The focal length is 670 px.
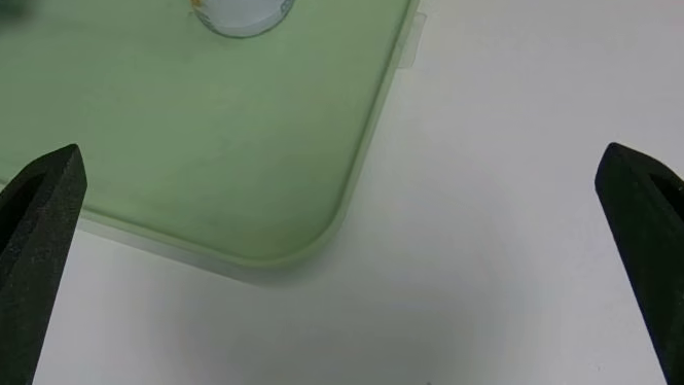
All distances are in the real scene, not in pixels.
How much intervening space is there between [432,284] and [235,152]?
0.101 m

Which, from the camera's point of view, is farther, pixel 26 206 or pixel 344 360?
pixel 344 360

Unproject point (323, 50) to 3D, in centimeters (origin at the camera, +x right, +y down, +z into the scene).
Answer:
(-0.9, -6.4, 30.5)

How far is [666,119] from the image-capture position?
276 millimetres

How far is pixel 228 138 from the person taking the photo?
292mm

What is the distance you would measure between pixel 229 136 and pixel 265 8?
0.196 ft

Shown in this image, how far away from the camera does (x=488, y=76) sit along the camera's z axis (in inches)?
11.51

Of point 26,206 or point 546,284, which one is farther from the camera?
point 546,284

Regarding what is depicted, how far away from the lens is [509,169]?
0.900 feet

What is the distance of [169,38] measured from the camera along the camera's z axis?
318 mm

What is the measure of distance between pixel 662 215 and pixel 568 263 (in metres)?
0.166

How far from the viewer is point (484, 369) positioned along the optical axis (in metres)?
0.245

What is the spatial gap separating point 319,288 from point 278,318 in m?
0.020

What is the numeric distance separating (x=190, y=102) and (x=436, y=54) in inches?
4.43

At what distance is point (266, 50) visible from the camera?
0.309 metres

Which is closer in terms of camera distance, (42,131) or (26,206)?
(26,206)

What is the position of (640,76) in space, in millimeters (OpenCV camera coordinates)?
(121, -47, 284)

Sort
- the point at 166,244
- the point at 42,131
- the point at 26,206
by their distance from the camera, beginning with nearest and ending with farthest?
the point at 26,206, the point at 166,244, the point at 42,131

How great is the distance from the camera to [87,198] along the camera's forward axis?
0.288m

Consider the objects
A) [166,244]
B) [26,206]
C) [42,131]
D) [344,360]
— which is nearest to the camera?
[26,206]

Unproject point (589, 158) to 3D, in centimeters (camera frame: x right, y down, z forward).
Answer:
(9.7, -1.4, 27.3)

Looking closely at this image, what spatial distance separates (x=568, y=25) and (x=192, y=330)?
0.673 ft

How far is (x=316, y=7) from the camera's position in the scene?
1.034 feet
